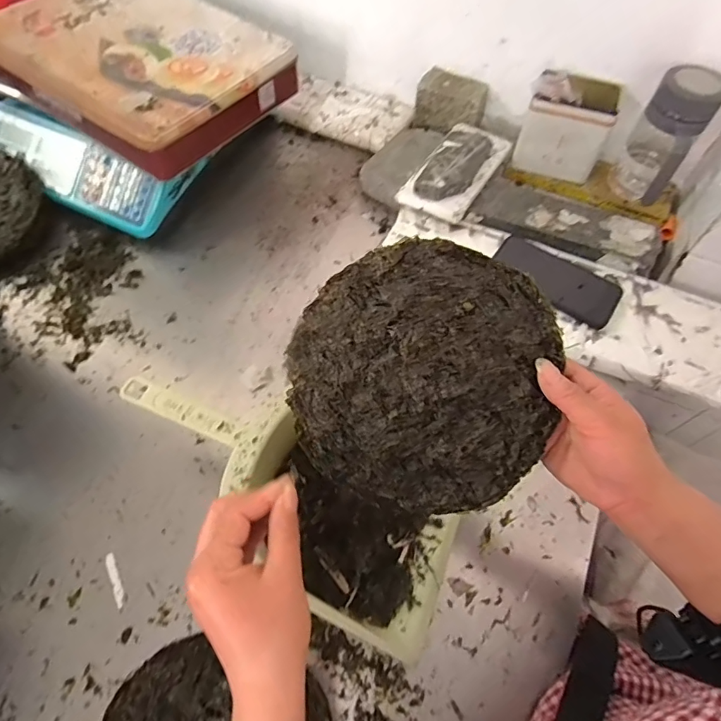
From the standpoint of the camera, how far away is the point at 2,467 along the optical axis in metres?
0.52

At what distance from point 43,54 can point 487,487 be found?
0.77 meters

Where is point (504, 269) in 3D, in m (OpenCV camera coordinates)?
(0.100, -0.063, 0.328)

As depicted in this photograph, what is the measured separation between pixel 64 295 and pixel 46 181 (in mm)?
194

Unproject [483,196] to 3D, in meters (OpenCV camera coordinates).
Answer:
(0.182, -0.243, 0.699)

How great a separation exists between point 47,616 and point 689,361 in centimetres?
75.3

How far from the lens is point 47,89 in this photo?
0.61m

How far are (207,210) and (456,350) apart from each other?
1.833ft

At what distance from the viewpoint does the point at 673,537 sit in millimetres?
316

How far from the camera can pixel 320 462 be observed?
1.172 ft

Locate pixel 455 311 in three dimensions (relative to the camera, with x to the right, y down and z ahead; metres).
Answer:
(0.067, -0.035, 0.334)

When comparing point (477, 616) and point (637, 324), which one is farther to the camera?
point (637, 324)

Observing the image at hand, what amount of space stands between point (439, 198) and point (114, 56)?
47.9 centimetres

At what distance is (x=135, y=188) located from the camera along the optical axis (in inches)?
26.21

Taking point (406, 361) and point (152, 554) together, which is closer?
point (406, 361)

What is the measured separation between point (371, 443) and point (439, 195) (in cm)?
43.9

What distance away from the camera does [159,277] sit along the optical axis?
65.6 cm

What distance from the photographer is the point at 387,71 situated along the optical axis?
80.8 centimetres

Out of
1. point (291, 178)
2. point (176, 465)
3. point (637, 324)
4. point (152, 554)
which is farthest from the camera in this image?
point (291, 178)

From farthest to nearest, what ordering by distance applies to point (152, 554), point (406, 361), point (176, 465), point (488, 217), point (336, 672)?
point (488, 217) → point (176, 465) → point (152, 554) → point (336, 672) → point (406, 361)

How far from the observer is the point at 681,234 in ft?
2.23

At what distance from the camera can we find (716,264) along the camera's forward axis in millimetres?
619

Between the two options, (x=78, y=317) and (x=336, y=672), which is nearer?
(x=336, y=672)
